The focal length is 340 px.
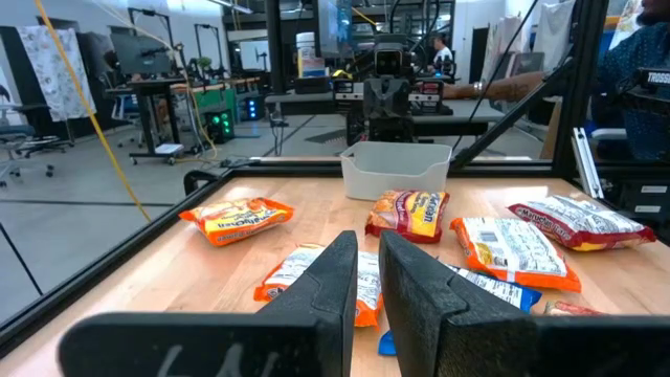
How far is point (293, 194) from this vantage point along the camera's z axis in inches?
26.55

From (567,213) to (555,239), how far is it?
0.127 feet

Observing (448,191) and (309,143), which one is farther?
(309,143)

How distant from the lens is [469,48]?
4.136m

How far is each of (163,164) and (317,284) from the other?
177.56 inches

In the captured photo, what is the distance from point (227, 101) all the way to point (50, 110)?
256.0 cm

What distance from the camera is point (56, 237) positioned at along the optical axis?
2.365 m

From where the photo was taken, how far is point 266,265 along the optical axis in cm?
43.5

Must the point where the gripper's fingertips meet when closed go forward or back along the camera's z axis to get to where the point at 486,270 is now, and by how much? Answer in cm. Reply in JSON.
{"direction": "forward", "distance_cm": 25.1}

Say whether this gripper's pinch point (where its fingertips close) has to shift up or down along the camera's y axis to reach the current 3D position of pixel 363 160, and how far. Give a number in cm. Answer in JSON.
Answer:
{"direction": "up", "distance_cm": 8.6}

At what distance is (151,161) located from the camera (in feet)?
13.713

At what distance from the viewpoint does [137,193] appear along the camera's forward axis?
3173 mm

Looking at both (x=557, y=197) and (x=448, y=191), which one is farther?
(x=448, y=191)

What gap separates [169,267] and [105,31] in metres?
6.107

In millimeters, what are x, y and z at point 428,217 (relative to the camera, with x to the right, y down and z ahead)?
(128, 36, 479)

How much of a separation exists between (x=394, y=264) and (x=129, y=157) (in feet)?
16.839

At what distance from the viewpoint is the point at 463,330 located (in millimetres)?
51

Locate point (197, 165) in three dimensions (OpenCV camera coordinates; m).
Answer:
(-1.605, -0.298, 3.868)

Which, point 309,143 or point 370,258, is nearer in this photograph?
point 370,258

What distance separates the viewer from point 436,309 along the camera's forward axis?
0.060 m

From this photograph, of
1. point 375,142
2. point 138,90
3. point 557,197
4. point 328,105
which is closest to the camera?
point 557,197

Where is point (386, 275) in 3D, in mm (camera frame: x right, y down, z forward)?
(13, 23, 92)

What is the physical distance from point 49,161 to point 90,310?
536.2 centimetres

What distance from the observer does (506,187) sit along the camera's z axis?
0.661m

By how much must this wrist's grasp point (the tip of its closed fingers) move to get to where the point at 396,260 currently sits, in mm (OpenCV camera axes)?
(4, -2, -26)

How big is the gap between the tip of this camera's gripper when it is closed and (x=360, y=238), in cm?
38.8

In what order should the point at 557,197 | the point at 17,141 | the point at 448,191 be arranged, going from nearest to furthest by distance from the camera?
the point at 557,197 < the point at 448,191 < the point at 17,141
